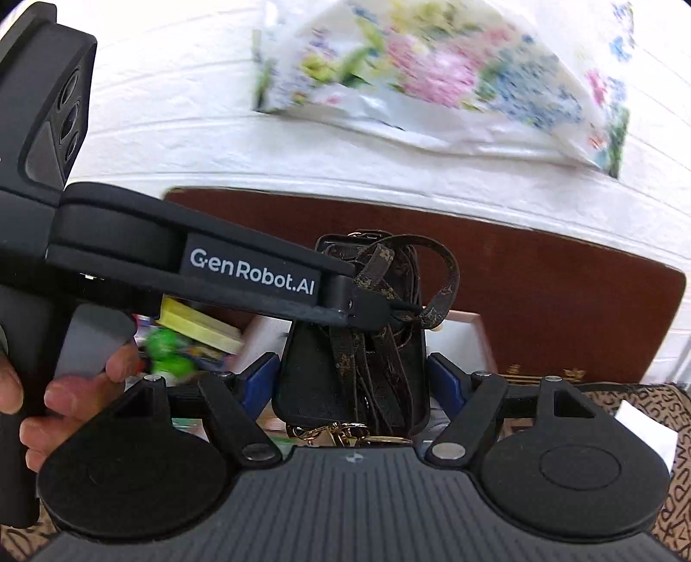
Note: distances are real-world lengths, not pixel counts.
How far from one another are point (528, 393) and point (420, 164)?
13.18 inches

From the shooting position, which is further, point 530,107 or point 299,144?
point 299,144

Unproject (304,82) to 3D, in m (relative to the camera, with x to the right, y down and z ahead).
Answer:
(-0.050, -0.200, 0.281)

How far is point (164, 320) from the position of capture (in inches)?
14.33

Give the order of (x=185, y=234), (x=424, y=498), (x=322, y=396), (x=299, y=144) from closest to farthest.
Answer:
(x=424, y=498)
(x=185, y=234)
(x=322, y=396)
(x=299, y=144)

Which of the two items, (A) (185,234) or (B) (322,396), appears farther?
(B) (322,396)

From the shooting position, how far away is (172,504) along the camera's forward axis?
3.8 cm

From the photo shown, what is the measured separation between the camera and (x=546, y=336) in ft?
1.340

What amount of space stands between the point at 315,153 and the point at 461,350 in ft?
1.001

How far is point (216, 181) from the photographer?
397 mm

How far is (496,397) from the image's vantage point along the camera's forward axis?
0.255ft

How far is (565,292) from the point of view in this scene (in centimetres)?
37.7

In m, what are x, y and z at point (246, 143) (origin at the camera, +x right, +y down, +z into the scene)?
(-0.137, -0.176, 0.373)

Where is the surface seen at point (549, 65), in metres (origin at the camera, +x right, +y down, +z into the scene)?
(0.196, -0.215, 0.225)

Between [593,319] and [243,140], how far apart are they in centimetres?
55.5

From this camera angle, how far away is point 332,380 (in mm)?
128

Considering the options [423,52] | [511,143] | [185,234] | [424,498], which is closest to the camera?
[424,498]

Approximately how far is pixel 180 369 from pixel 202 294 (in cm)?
36.9

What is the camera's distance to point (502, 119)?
0.298 meters

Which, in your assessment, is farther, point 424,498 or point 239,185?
point 239,185

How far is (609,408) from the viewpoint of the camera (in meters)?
0.372

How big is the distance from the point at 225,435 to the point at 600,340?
1.772ft

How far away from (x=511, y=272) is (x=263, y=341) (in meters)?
0.318
